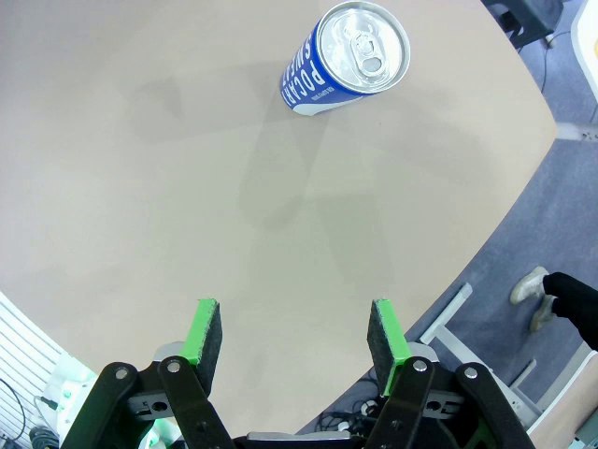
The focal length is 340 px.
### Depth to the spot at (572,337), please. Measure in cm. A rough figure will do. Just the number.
176

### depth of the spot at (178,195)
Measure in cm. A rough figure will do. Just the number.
28

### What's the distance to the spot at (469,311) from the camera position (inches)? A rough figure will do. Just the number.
58

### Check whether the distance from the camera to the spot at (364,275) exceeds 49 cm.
No

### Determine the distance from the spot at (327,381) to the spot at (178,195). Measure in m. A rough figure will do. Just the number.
0.25

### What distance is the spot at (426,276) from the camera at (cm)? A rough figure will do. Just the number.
35

